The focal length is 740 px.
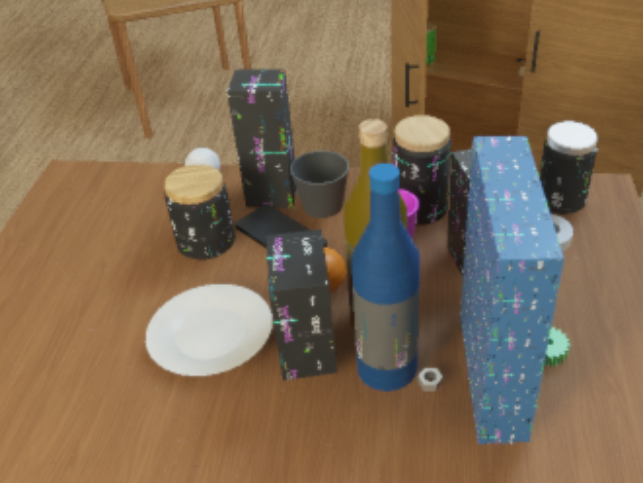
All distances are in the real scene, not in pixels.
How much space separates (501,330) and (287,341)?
0.915 ft

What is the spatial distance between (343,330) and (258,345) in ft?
0.373

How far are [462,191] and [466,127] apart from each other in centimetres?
172.4

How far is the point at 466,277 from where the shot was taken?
91.2 cm

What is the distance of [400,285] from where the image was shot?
799mm

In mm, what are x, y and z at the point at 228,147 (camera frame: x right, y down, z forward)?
(-317, -328, 2634)

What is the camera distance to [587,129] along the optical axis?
1.095 m

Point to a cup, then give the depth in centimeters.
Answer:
(320, 170), 120.0 centimeters

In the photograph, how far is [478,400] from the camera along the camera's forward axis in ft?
2.718

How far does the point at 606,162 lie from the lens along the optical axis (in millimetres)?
2237

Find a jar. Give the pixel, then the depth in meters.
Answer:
[199, 211], 1.056 meters

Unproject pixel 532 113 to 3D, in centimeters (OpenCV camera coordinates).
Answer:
(65.2, -39.6, 224.3)

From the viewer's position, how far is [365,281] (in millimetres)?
803

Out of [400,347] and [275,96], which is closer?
[400,347]

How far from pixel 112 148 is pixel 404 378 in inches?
78.76

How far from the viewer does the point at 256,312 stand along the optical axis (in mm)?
1015

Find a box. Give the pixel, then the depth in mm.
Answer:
(507,287), 680 mm

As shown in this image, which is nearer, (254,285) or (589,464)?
(589,464)

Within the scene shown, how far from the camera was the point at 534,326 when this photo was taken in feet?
2.340
